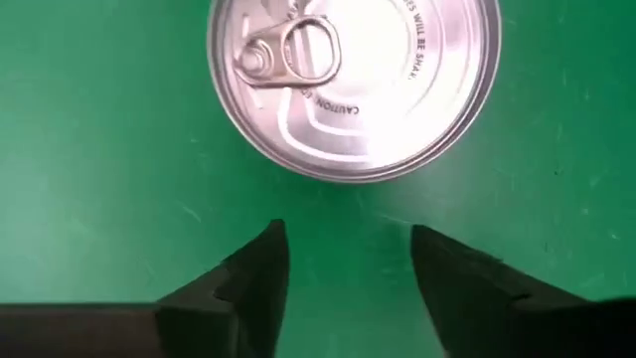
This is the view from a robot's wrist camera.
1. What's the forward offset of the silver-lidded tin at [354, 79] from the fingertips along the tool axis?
Approx. 0.033 m.
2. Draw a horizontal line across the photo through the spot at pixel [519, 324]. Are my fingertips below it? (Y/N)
N.
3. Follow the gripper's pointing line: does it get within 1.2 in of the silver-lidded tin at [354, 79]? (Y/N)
N
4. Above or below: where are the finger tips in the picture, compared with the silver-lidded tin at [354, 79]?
Below.
